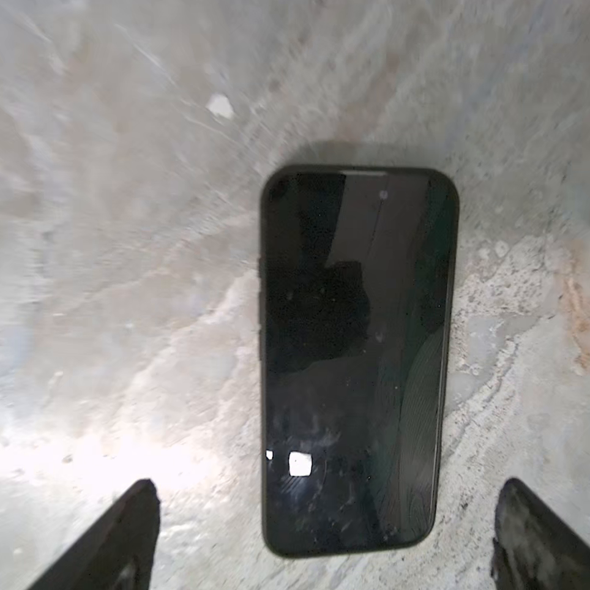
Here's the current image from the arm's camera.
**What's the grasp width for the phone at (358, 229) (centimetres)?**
7.2

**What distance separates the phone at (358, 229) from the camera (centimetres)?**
15.2

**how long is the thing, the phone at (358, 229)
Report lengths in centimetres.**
14.8

